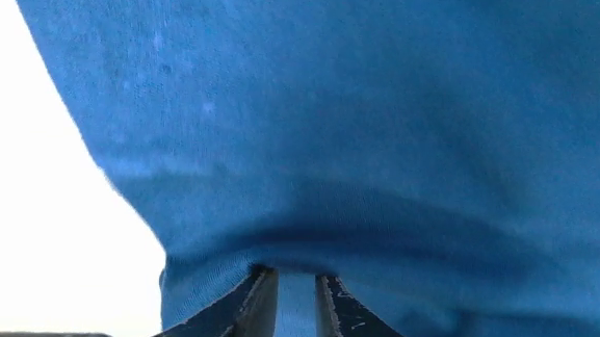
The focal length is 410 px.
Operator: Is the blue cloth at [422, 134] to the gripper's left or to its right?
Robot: right
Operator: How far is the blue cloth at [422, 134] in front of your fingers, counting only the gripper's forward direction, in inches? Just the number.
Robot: 0.4
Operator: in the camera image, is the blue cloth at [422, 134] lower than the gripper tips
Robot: no
